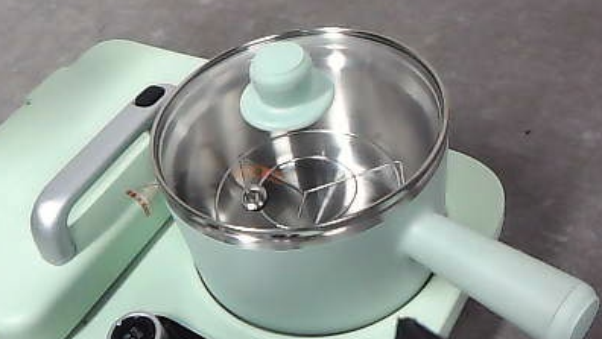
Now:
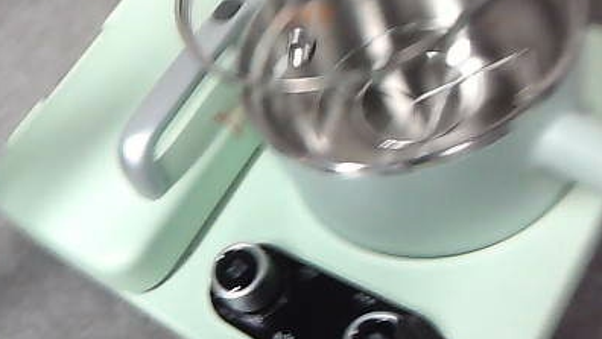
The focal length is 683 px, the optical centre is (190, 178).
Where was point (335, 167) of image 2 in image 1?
[232, 239]
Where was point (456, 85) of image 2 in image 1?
[340, 184]
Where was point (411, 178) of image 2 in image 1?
[297, 254]
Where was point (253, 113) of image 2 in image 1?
[163, 187]
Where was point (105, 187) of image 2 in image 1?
[9, 249]
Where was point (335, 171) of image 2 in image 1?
[232, 242]
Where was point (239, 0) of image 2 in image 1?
[157, 90]
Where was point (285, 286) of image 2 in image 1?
out of view
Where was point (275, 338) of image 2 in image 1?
out of view
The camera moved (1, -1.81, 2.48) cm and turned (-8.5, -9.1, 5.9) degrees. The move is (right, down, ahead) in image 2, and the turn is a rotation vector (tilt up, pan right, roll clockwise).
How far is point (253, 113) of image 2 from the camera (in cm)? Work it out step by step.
Match in image 1: (163, 187)
Lens distortion: small
With the camera's turn undone = (163, 187) rotated by (8.5, 9.1, -5.9) degrees = (268, 82)
Parallax in y = 82 - 113 = -31 px
Pixels from centre = 82 - 178 = -96 px
Depth = (focal length × move down - pixels from centre × move ahead) / parallax = (683 × (-1.81) - (-96) × 2.48) / (-31) = (-1236.23 - (-238.08)) / (-31) = -998.15 / (-31) = 32.2 cm
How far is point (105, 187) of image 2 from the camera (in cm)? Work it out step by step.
Match in image 1: (9, 249)
Lens distortion: small
With the camera's turn undone = (9, 249) rotated by (8.5, 9.1, -5.9) degrees = (125, 159)
Parallax in y = 159 - 187 = -28 px
Pixels from centre = 159 - 178 = -19 px
Depth = (focal length × move down - pixels from centre × move ahead) / parallax = (683 × (-1.81) - (-19) × 2.48) / (-28) = (-1236.23 - (-47.12)) / (-28) = -1189.11 / (-28) = 42.5 cm
